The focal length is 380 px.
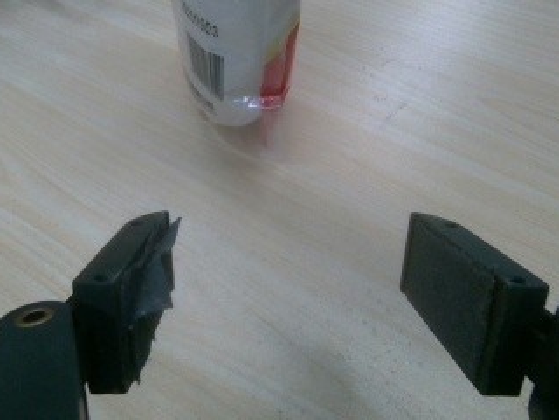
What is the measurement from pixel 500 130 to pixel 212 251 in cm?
16.9

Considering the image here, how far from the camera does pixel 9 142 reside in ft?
0.611

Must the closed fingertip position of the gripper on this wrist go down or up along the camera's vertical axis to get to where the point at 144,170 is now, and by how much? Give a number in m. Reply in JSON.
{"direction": "up", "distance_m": 0.026}

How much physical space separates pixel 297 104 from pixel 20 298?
16.5 centimetres

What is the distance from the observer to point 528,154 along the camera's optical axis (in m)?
0.205

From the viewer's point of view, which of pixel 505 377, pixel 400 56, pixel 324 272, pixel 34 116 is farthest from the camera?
pixel 400 56

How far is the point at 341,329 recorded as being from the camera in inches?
5.70

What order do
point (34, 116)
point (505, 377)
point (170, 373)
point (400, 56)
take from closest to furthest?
point (505, 377) → point (170, 373) → point (34, 116) → point (400, 56)

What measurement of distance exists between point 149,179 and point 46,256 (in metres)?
0.056

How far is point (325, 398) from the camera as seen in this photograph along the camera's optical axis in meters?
0.131

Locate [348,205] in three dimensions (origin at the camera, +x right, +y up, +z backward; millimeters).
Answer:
(31, 2, -178)

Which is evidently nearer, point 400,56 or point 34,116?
point 34,116

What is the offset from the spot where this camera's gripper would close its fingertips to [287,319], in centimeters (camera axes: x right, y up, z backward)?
(0.2, -3.5, -3.3)

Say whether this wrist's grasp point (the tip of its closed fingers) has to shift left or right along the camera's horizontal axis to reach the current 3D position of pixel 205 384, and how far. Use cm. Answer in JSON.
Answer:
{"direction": "left", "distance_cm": 2.7}

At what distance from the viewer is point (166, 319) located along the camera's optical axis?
0.464 feet

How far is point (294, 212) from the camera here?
0.173 m

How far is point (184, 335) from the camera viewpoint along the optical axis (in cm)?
13.9

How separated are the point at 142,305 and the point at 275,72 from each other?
4.36 inches

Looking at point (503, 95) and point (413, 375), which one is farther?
point (503, 95)

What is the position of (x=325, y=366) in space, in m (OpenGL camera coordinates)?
(0.016, -0.056, -0.137)

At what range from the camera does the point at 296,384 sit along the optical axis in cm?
13.3

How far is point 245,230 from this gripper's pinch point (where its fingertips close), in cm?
5.6

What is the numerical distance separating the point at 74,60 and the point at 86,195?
0.361ft

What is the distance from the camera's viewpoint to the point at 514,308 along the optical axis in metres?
0.070

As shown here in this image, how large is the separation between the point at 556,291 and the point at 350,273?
0.083m

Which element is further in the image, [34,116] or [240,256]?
[34,116]

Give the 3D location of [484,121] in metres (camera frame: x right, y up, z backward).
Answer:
(0.113, 0.049, -0.217)
